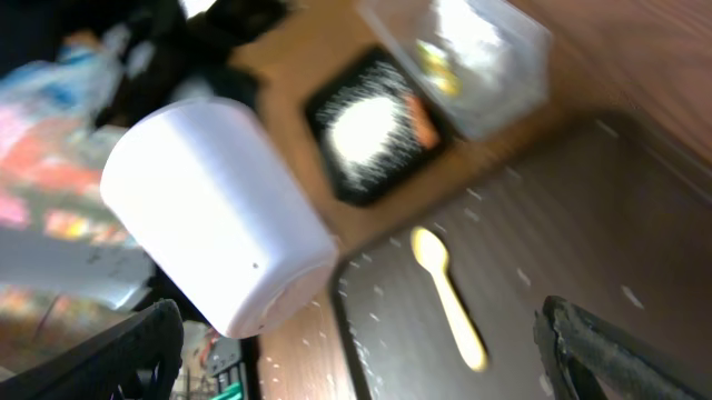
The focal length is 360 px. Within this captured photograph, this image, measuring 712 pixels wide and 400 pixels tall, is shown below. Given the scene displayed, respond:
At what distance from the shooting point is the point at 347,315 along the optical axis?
0.469 metres

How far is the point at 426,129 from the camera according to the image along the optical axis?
19.78 inches

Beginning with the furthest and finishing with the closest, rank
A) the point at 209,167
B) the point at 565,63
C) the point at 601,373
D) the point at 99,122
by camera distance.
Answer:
the point at 565,63
the point at 99,122
the point at 209,167
the point at 601,373

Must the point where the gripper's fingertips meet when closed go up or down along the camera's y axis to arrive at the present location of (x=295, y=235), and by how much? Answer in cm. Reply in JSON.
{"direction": "up", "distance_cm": 2.1}

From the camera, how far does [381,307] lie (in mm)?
449

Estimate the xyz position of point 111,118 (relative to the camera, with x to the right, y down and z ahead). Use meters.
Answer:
(-0.135, -0.045, 0.201)

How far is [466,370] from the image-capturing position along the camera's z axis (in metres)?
0.366

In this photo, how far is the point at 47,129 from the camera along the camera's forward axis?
0.882 m

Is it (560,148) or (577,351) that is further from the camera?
(560,148)

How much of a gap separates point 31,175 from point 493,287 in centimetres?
115.6

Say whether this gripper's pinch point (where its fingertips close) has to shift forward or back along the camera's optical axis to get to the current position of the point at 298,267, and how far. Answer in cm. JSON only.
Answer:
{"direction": "forward", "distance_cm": 3.9}

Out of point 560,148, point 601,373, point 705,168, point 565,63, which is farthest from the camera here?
point 565,63

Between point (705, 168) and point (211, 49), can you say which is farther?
point (705, 168)

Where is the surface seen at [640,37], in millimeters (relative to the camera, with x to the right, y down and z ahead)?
(341, -191, 423)

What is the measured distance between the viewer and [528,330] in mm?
352

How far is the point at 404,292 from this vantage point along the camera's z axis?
0.439 metres

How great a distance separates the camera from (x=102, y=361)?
0.070m

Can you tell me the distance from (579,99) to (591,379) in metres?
0.447

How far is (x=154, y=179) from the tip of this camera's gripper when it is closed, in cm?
9.0

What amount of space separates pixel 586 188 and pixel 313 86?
539mm

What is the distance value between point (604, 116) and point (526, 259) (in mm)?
188

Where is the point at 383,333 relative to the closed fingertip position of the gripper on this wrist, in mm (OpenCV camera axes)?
(37, 128, 337)

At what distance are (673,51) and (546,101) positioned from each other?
0.427 ft

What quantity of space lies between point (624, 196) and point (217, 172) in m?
0.392

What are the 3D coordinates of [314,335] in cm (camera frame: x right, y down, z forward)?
(-5.2, 18.5, 48.7)

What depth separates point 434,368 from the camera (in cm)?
38.4

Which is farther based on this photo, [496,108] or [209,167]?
[496,108]
